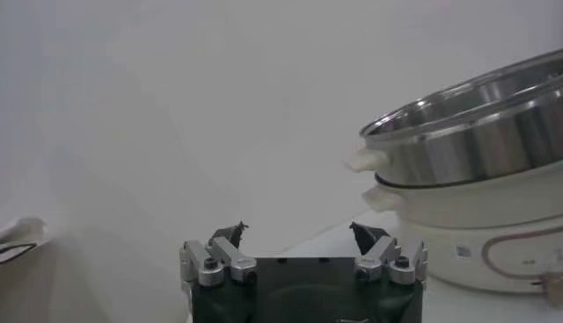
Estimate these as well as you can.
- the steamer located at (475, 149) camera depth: 0.28 m
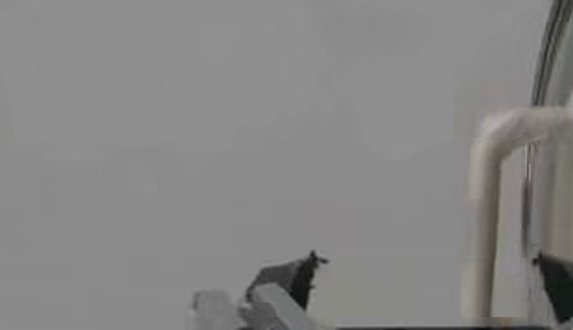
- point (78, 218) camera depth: 0.54 m
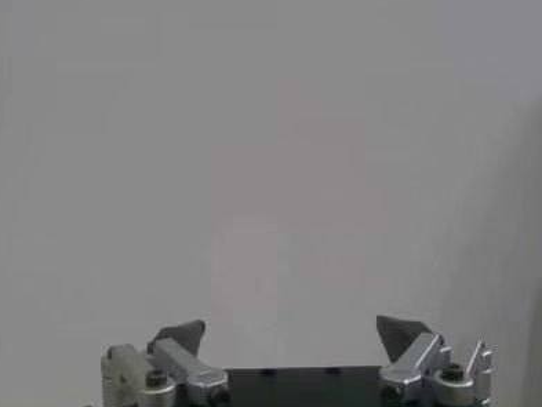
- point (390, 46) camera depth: 0.60 m
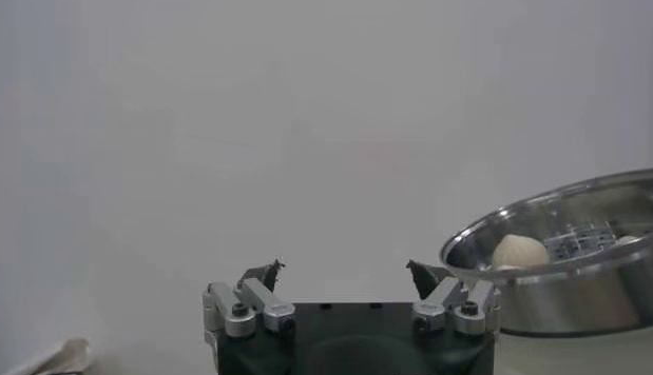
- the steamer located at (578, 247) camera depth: 0.49 m
